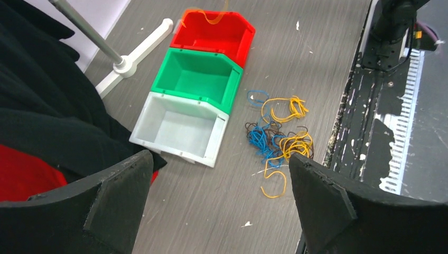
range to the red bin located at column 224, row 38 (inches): 24.0
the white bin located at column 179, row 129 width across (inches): 4.7
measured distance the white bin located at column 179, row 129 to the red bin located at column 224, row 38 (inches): 10.8
